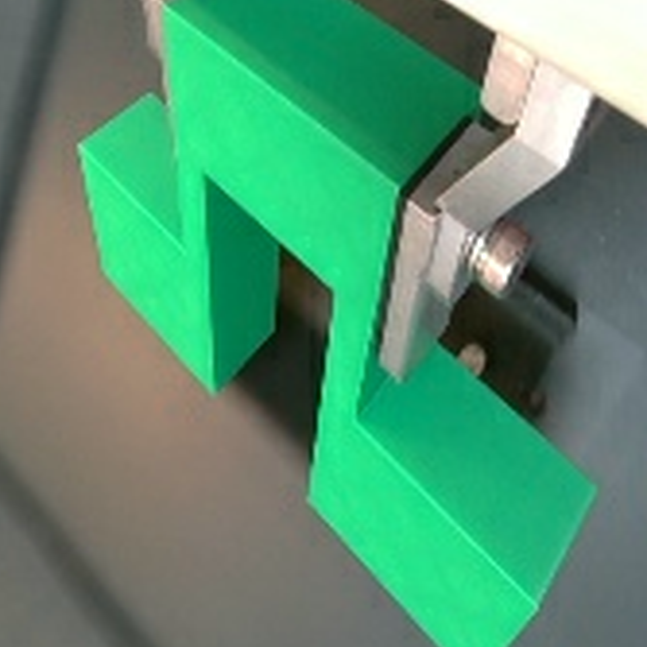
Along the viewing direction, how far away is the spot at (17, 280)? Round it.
33 cm
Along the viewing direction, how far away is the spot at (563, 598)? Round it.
24 cm
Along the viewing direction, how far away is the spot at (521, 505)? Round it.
14 cm
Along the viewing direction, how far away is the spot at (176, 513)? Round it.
30 cm
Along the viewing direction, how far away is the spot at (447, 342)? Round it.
24 cm
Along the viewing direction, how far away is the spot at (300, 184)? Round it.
13 cm
